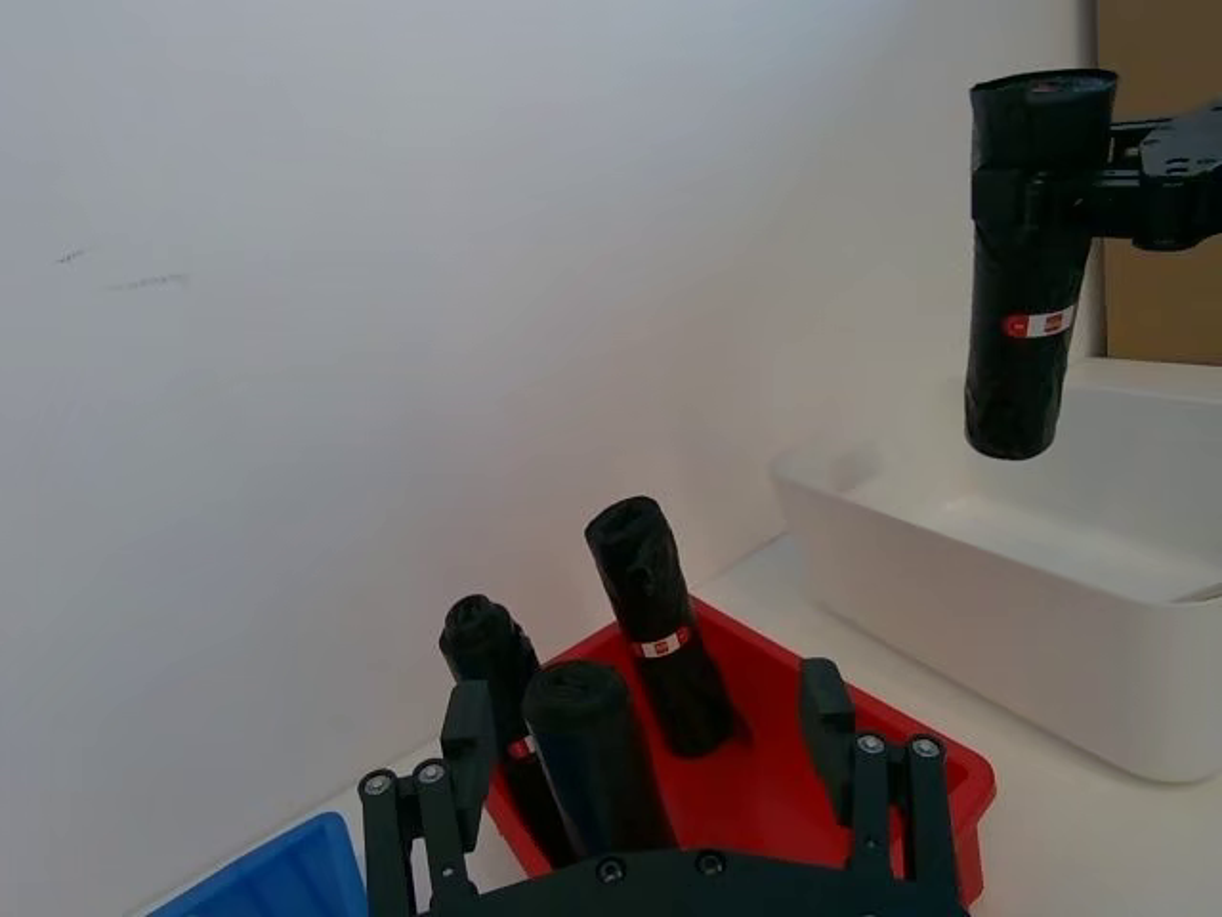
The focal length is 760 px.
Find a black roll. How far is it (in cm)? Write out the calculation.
Pixel: (590, 746)
Edges: (547, 774), (644, 745)
Span in the image = √((644 - 547)² + (774 - 745)²) = 101 px
Actual span ≈ 3.8 cm
Distance = focal length · actual span / span in the image = 760 · 3.8 / 101 = 28.6 cm
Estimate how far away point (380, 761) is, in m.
0.528
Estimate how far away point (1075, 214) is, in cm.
26.5
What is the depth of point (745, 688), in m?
0.447
